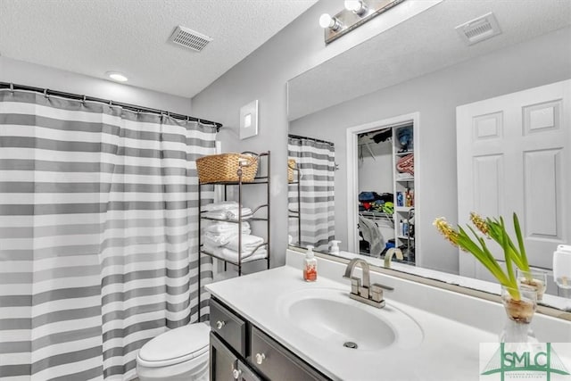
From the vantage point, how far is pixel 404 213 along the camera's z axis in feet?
3.44

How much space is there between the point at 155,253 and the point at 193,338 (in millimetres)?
666

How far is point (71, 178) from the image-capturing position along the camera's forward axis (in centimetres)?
160

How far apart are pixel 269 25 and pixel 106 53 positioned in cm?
118

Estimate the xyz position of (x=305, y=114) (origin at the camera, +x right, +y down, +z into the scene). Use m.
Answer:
(0.11, -0.42, 1.45)

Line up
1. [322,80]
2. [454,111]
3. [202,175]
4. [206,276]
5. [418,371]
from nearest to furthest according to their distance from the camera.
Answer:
[418,371], [454,111], [322,80], [202,175], [206,276]

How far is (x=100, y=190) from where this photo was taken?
167cm

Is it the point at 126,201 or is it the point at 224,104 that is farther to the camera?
the point at 224,104

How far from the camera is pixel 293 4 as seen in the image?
140 cm

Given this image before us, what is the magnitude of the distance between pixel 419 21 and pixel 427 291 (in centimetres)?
102

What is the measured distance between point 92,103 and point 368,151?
1.72 m

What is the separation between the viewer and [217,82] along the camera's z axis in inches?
89.1

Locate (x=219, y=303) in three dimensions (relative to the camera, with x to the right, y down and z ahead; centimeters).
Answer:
(-28, 49, 114)

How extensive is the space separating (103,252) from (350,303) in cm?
159

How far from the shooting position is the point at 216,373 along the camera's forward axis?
1.17m

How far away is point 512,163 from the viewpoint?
0.80m

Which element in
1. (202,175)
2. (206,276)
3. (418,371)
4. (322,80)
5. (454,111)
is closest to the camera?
(418,371)

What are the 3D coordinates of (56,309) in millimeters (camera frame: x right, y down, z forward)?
(-1353, 702, 1558)

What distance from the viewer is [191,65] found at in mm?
2006

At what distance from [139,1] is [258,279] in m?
1.53

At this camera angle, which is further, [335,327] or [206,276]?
[206,276]

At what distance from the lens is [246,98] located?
6.23 feet
